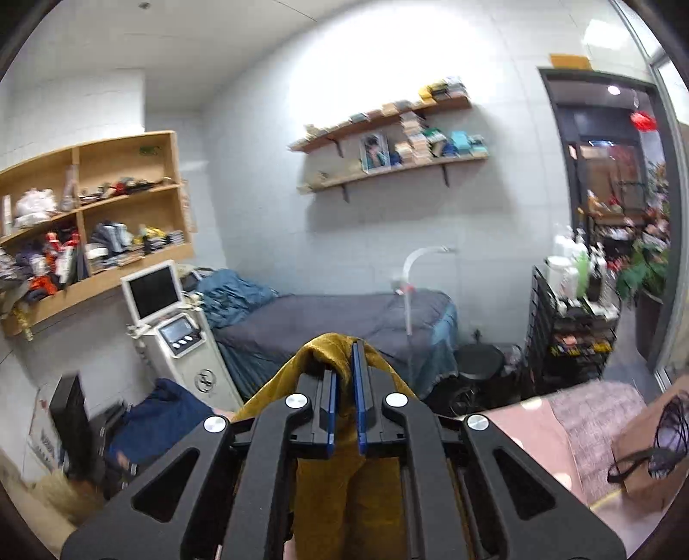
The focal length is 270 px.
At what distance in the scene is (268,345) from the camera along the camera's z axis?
1403mm

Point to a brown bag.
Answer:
(642, 470)

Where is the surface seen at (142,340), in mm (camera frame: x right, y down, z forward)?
(-1121, 338, 1125)

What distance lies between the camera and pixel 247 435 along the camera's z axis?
0.066 meters

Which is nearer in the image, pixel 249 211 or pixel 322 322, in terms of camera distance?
pixel 322 322

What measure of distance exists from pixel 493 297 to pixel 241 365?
1672 mm

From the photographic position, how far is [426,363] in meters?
1.131

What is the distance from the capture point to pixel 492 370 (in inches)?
43.37

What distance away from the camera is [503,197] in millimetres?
1200

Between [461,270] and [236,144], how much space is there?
6.839 ft

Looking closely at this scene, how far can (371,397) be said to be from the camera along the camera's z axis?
0.084 meters

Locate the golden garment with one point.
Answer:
(349, 491)

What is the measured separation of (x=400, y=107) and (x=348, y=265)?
107.5cm

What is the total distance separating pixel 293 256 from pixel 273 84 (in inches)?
56.90

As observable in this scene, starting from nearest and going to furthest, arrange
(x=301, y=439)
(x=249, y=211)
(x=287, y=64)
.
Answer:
(x=301, y=439) < (x=287, y=64) < (x=249, y=211)

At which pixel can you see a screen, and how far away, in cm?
(172,328), 118.2 cm

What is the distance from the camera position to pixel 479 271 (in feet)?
4.547

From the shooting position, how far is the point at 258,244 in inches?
86.74

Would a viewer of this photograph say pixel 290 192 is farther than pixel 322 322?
Yes

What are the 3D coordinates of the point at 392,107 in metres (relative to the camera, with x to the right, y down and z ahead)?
(0.257, -0.916, 1.173)
